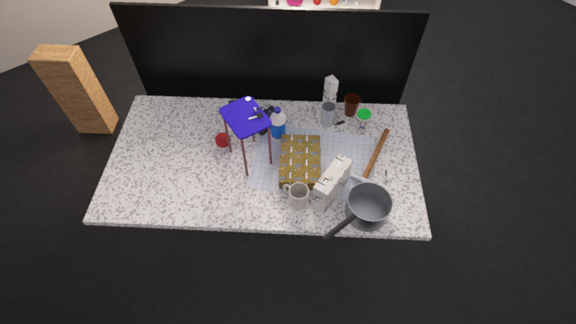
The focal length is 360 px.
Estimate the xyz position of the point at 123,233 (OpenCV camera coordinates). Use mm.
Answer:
(-945, 411, 2073)

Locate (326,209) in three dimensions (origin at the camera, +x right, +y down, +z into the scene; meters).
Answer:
(0.149, 0.184, 1.406)

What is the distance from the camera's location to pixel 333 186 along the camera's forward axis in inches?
52.43

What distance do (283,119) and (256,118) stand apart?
0.691 ft

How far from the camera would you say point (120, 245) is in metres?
2.029

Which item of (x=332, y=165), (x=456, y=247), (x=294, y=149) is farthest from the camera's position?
(x=456, y=247)

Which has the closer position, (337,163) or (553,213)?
(337,163)

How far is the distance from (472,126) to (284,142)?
1.653 m

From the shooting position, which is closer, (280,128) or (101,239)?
(280,128)

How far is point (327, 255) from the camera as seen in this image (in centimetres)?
199.7

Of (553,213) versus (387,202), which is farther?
(553,213)

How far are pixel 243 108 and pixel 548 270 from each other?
184.5cm

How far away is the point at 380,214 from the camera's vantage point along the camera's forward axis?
4.677ft

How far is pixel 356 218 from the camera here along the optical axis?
133.4 centimetres

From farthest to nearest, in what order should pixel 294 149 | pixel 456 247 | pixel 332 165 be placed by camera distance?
pixel 456 247 > pixel 294 149 > pixel 332 165

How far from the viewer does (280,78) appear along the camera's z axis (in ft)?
6.058

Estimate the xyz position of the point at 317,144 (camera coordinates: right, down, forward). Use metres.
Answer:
(0.127, -0.077, 1.566)

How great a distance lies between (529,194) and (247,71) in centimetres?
186.0

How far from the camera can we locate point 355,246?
2028 mm

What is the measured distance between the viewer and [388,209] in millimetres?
1394

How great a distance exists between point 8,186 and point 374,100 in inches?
89.87

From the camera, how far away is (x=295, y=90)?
75.15 inches

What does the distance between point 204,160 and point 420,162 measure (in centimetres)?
146.0
